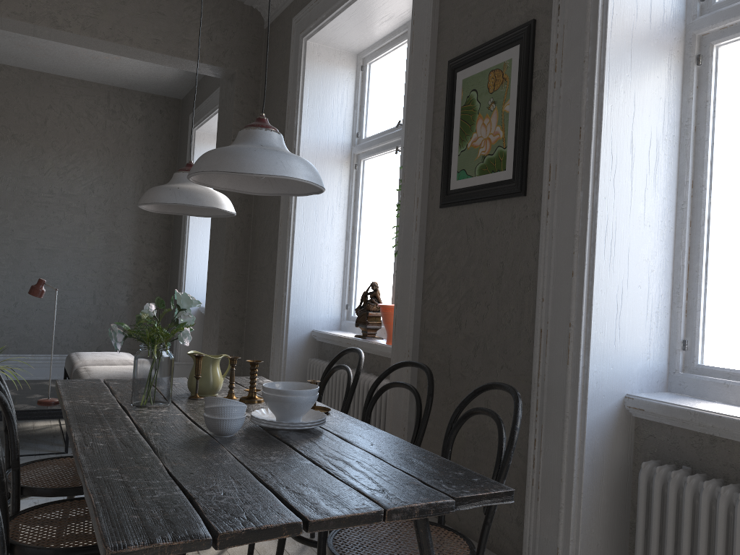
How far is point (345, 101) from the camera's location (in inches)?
168

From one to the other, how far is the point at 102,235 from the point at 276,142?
6150 millimetres

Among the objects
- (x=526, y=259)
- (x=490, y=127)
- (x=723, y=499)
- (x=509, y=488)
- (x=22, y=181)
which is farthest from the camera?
(x=22, y=181)

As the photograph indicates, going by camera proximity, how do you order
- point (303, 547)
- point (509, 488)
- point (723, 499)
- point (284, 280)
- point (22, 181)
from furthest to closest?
point (22, 181)
point (284, 280)
point (303, 547)
point (723, 499)
point (509, 488)

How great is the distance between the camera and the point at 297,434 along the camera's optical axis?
195 centimetres

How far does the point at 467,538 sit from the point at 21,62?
6.85m

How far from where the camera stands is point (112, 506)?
125cm

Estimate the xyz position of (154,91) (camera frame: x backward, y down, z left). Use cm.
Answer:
(-730, -212, 278)

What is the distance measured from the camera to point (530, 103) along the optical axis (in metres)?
2.22

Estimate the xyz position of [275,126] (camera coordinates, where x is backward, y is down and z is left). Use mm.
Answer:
(-4564, -1080, 870)

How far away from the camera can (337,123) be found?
4244 mm

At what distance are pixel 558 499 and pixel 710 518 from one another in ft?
1.39

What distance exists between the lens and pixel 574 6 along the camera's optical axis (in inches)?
80.0

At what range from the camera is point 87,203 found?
706cm

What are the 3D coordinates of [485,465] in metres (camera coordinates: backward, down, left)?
(-2.31, 0.68, -0.32)

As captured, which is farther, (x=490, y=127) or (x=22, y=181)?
(x=22, y=181)

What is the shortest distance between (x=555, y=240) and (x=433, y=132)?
0.94 metres

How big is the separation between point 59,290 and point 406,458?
6369mm

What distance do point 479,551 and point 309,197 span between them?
2.79 metres

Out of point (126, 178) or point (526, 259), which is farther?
point (126, 178)

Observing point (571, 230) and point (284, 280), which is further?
point (284, 280)

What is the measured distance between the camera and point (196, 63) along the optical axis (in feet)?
15.4

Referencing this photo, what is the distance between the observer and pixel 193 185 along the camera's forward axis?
249cm
